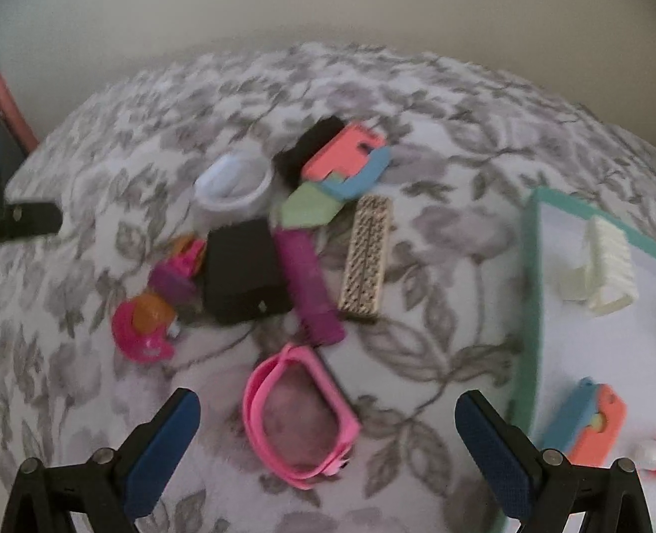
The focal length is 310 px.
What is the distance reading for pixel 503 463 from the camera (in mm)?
63

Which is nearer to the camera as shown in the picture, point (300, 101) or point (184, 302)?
point (184, 302)

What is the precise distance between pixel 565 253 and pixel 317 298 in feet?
0.576

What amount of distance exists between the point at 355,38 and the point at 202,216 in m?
0.420

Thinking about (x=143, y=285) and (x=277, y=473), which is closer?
(x=277, y=473)

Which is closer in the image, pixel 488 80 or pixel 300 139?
pixel 300 139

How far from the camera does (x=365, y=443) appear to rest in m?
0.129

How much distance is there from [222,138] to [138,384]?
9.00 inches

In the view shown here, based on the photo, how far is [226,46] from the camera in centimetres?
47.0

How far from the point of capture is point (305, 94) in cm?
30.1

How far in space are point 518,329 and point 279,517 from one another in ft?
0.539

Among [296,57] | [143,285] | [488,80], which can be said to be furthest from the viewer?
[296,57]

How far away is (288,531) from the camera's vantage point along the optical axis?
10.6 centimetres

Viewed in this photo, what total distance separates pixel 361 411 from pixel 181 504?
0.112 meters

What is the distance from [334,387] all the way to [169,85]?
0.526m

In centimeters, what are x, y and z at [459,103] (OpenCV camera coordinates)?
(13.9, -17.9, 27.6)

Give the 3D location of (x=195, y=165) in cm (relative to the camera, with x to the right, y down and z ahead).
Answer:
(-11.9, -9.4, 25.3)

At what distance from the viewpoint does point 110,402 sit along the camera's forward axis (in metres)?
0.144

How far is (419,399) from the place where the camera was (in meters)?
0.138

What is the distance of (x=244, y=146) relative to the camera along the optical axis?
258 mm

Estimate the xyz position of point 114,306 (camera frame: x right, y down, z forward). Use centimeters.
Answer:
(-15.3, 2.4, 18.2)

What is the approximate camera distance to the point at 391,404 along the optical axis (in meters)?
0.138

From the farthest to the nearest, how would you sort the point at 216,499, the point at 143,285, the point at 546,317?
the point at 143,285
the point at 546,317
the point at 216,499
